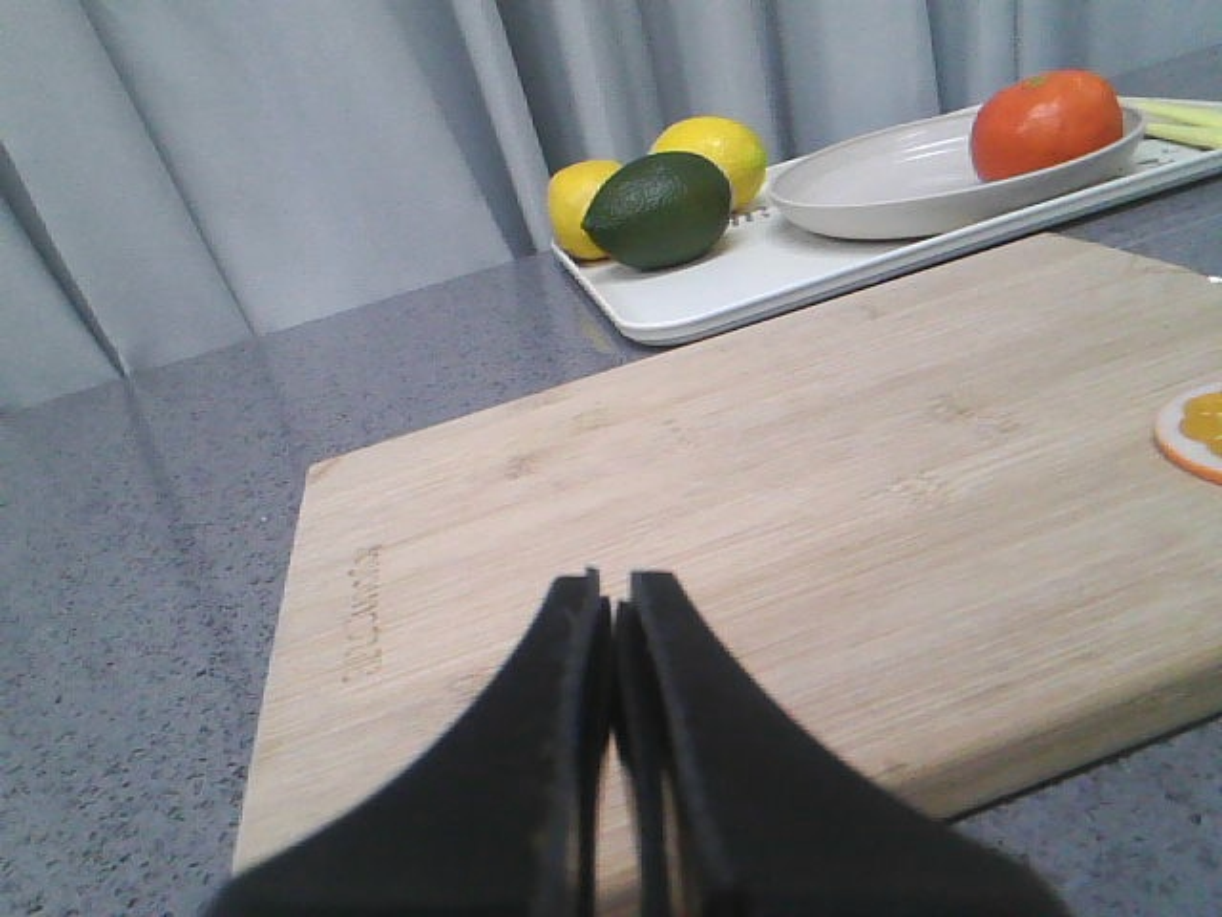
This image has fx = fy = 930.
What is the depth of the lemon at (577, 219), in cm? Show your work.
True size ≈ 6.1 cm
Endpoints: (572, 255), (586, 161)
Size in pixels = √((586 - 572)² + (255 - 161)²) = 95 px
Depth = focal length · true size / size in pixels = 930 · 6.1 / 95 = 59.7 cm
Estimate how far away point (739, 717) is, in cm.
8.2
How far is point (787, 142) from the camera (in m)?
0.746
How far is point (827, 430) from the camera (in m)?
0.294
